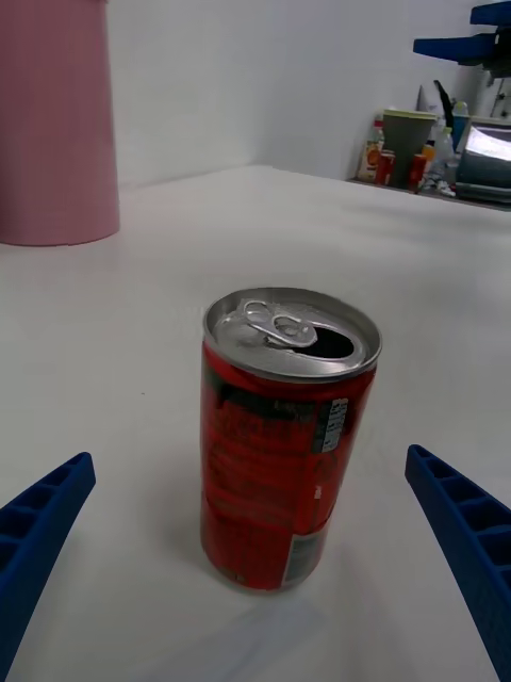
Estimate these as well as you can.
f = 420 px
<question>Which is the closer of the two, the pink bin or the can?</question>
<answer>the can</answer>
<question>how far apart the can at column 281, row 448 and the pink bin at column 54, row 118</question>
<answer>about 41.2 cm</answer>
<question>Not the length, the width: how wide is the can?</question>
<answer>about 4.8 cm</answer>
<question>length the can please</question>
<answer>about 11.0 cm</answer>
